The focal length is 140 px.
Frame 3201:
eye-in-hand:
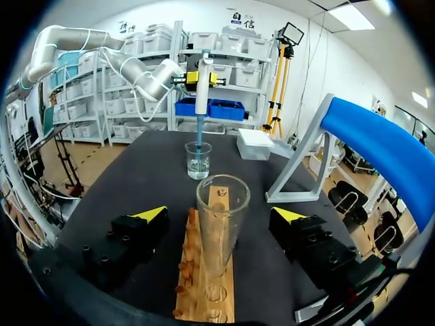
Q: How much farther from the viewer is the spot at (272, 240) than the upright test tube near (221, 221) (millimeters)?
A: About 167 mm
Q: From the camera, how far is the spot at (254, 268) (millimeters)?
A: About 182 mm
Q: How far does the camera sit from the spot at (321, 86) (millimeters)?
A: About 1894 mm
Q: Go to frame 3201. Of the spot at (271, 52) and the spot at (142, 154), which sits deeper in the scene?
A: The spot at (271, 52)
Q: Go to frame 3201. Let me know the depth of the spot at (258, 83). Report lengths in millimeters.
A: About 1854 mm
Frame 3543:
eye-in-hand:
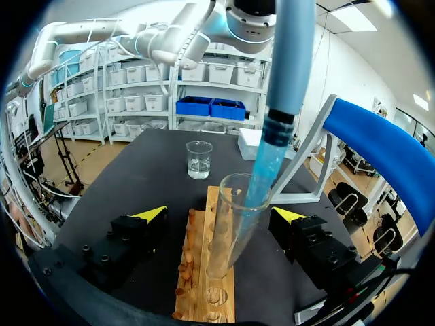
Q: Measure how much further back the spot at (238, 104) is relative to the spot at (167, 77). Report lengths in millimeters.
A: About 401 mm
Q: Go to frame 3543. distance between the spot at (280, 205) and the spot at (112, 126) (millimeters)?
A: About 2657 mm
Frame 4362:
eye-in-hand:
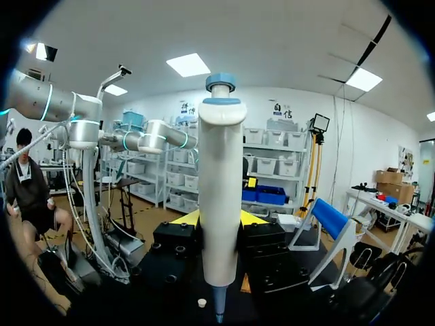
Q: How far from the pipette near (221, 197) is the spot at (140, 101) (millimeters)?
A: About 4529 mm
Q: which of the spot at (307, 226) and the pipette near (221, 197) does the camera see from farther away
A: The spot at (307, 226)
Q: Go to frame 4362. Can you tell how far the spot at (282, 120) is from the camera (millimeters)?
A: About 2412 mm
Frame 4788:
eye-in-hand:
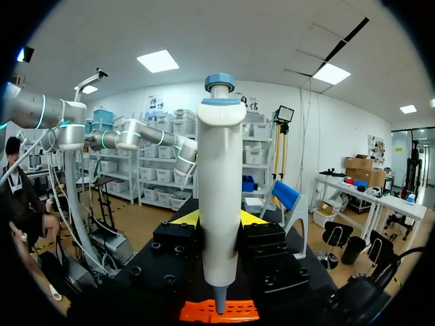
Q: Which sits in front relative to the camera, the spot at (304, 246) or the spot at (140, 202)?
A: The spot at (304, 246)
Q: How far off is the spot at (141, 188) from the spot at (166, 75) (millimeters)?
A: About 2373 mm
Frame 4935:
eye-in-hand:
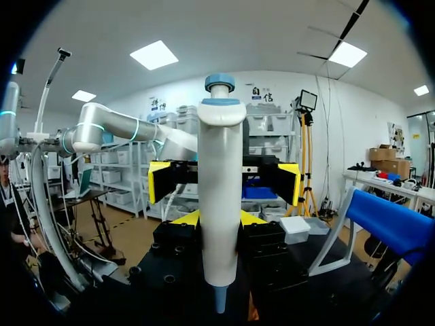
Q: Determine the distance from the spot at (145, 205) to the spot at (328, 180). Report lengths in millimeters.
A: About 3255 mm
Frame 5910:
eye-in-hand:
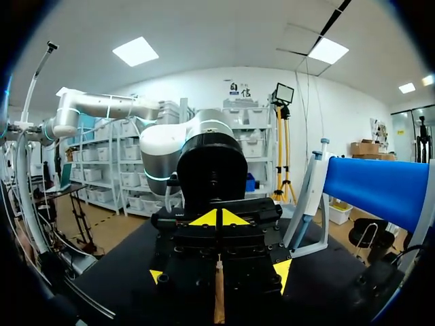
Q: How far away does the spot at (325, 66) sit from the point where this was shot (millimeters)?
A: About 1739 mm
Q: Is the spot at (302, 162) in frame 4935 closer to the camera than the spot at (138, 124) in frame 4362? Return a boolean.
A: True
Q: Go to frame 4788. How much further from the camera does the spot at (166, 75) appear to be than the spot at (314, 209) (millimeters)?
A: About 396 mm
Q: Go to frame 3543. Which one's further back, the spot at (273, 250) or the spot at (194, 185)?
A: The spot at (194, 185)
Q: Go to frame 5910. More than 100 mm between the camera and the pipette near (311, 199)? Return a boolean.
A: True
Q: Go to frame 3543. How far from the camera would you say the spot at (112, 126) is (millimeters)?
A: About 1917 mm
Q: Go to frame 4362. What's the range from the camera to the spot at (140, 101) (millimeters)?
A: About 3531 mm
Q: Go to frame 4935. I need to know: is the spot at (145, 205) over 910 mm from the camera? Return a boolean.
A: True
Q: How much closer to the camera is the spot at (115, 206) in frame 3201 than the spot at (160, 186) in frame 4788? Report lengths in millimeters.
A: 2403 mm
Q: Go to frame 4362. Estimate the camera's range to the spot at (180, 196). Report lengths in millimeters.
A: About 2474 mm
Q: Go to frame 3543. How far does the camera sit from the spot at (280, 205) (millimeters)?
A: About 311 mm
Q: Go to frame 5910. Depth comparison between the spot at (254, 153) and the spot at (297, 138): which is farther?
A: The spot at (297, 138)
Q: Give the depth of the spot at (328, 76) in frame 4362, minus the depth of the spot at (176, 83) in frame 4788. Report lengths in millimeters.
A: -1198 mm
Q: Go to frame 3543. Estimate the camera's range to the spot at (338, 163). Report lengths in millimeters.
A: About 2119 mm
